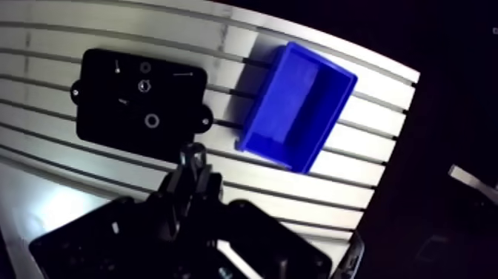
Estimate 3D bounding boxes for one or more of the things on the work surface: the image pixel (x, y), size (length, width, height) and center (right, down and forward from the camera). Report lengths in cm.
blue plastic bin: [303, 95], [16.4, 10.8, 7.4], [5.9, -4.3, 39.1] cm

